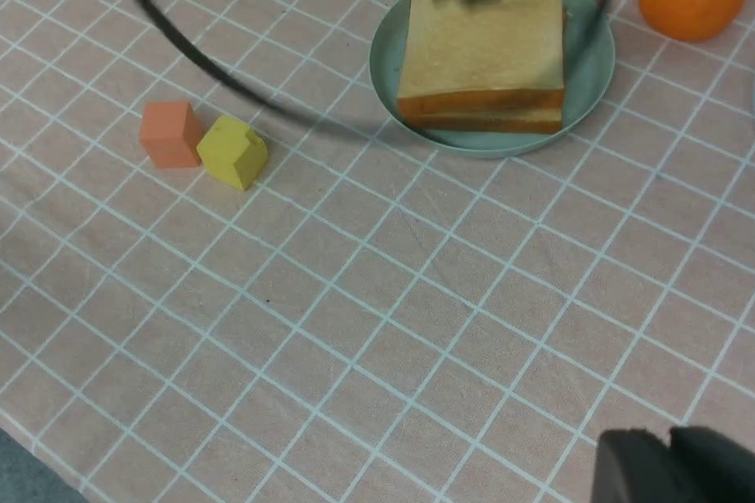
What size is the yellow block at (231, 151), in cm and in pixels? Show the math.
Physical size ≈ 4.8 cm
Endpoints: (207, 132), (258, 173)
Size in pixels = √((258 − 207)² + (173 − 132)²) = 65 px
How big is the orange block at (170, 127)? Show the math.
Physical size ≈ 4.9 cm
Endpoints: (170, 102), (172, 167)
Size in pixels = √((172 − 170)² + (167 − 102)²) = 65 px
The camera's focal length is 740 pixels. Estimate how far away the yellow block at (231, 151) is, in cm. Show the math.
Depth = focal length × physical size ÷ size in pixels = 740 × 4.8 ÷ 65 = 54.6 cm
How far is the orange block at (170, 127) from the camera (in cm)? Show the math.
Depth = focal length × physical size ÷ size in pixels = 740 × 4.9 ÷ 65 = 55.8 cm
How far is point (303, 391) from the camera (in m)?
0.491
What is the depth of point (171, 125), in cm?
55.7
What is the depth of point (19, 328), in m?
0.537
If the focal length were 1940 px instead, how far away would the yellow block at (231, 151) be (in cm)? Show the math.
Depth = focal length × physical size ÷ size in pixels = 1940 × 4.8 ÷ 65 = 143.3 cm
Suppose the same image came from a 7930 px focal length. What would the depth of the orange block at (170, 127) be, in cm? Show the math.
Depth = focal length × physical size ÷ size in pixels = 7930 × 4.9 ÷ 65 = 597.8 cm
